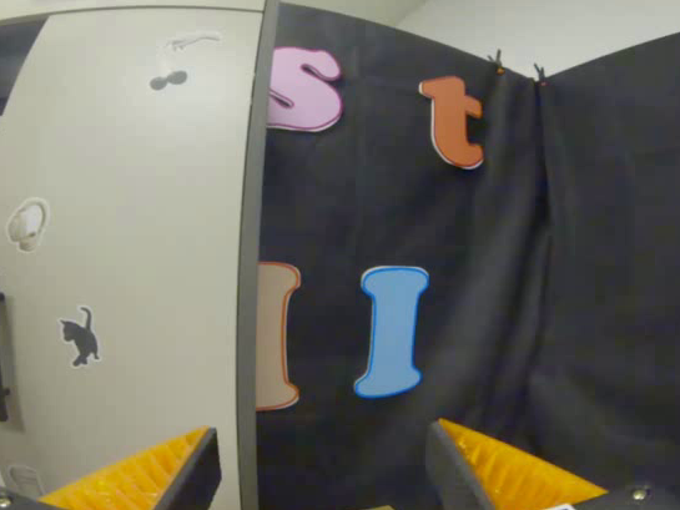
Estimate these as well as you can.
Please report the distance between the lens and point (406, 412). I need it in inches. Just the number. 33.7
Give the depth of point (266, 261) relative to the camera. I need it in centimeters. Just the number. 76.4
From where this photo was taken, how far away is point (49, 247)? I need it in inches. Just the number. 11.1
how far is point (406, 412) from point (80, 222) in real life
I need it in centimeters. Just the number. 81.3
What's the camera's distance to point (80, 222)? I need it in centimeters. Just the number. 29.5
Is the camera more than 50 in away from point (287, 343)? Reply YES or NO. NO
